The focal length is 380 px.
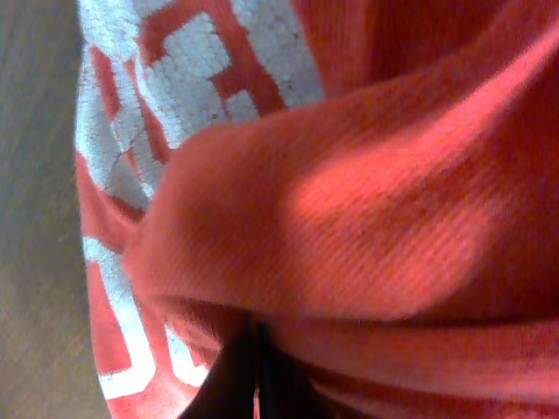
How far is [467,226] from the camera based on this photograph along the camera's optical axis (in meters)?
0.068

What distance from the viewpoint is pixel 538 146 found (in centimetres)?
6.3

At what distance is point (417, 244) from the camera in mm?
69

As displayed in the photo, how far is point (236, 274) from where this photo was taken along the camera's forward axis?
7.8cm

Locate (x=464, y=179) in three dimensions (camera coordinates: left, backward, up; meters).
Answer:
(-0.031, -0.066, 0.005)

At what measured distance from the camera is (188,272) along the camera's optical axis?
80mm

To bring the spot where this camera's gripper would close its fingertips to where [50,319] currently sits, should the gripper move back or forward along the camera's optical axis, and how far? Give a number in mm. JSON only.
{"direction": "forward", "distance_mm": 39}

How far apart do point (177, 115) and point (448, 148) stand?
2.11 inches

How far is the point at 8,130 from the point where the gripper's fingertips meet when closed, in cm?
9.4

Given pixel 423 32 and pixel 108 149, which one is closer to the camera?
pixel 423 32

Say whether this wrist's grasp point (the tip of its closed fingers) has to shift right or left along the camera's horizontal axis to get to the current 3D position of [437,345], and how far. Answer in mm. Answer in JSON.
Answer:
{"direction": "right", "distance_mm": 37}

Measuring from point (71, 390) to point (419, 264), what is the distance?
0.483 ft

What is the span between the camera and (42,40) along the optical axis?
9.0cm

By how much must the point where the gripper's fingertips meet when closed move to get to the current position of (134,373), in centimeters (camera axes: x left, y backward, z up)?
(3.9, -2.0, -1.6)

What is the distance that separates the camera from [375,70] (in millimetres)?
68

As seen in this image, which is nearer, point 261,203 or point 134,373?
point 261,203

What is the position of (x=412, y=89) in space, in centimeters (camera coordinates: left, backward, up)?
(-2.2, -6.5, 2.0)

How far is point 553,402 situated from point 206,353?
7.7 centimetres

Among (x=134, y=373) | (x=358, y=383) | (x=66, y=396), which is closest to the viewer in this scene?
(x=358, y=383)

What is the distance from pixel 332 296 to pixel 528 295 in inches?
1.39

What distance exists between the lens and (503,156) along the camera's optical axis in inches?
2.53

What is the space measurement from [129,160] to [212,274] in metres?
0.035

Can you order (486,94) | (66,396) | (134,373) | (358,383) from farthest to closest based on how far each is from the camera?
(66,396), (134,373), (358,383), (486,94)

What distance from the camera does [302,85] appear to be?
0.240ft

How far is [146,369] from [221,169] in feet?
0.241

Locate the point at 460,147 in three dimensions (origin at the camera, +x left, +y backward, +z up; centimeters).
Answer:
(-3.0, -6.4, 1.0)

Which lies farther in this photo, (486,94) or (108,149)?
(108,149)
